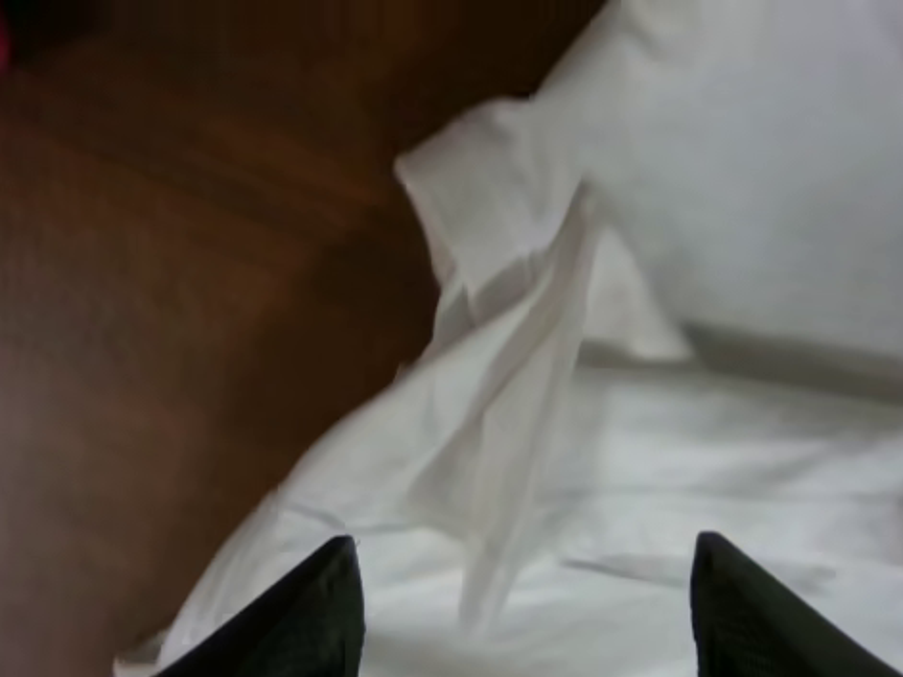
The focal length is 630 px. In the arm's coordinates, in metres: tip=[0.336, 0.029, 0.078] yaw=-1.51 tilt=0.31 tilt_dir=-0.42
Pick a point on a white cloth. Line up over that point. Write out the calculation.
White cloth: pixel (836, 231)
Where the gripper would land: (487, 416)
Error right in the image ≈ 0.106 m
Error up in the image ≈ 0.051 m
Image right, in the arm's axes = (cos(yaw), sin(yaw)) = (cos(-1.51), sin(-1.51)) = (0.061, -0.998)
Image up, in the arm's axes = (-sin(yaw), cos(yaw)) = (0.998, 0.061)
Move = error right × image right + error up × image up = 0.106 × (0.061, -0.998) + 0.051 × (0.998, 0.061) = (0.057, -0.103) m
Target = tip + move = (0.336, 0.029) + (0.057, -0.103) = (0.393, -0.074) m
Length of the move = √(0.057² + (-0.103)²) = 0.118 m
Lined up before moving (within 0.02 m)? 0.118 ≥ 0.02, so no
